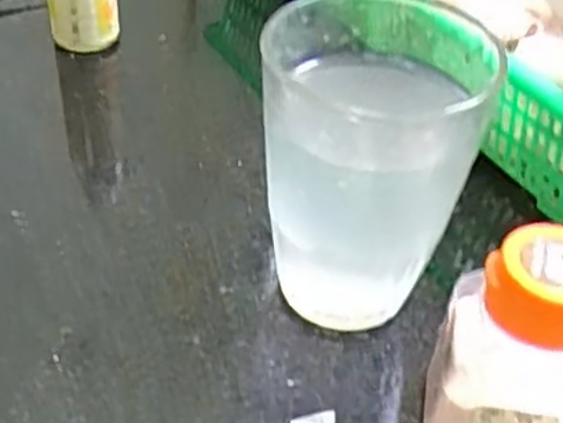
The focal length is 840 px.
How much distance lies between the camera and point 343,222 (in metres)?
0.247

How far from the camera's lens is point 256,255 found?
1.012 ft

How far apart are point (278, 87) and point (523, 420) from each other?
11.3cm

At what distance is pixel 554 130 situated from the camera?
309 millimetres

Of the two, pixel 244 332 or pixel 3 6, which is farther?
pixel 3 6

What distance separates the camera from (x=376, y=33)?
0.269 metres

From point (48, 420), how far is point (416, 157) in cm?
13.5

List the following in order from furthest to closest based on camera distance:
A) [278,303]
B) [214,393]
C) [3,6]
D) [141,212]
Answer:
1. [3,6]
2. [141,212]
3. [278,303]
4. [214,393]

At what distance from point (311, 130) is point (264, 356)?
0.085 meters

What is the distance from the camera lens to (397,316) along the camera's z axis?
0.291m

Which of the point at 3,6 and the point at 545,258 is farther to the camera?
the point at 3,6

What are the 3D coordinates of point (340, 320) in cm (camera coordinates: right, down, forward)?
(2.0, 3.6, 27.9)

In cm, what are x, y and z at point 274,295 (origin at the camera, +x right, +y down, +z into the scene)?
(-0.2, 3.0, 29.4)

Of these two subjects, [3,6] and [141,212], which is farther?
[3,6]

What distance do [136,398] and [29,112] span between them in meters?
0.171

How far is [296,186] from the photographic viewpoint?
24.6cm

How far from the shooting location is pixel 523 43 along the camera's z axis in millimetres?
343

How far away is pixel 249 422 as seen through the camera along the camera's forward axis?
10.02 inches

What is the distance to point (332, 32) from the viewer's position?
0.266m

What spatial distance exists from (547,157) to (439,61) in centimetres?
7.7

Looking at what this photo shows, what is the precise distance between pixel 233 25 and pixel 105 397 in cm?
31.0

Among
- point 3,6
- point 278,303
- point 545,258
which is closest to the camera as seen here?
point 545,258

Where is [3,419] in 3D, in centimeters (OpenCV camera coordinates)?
(-8.5, 6.4, 24.9)
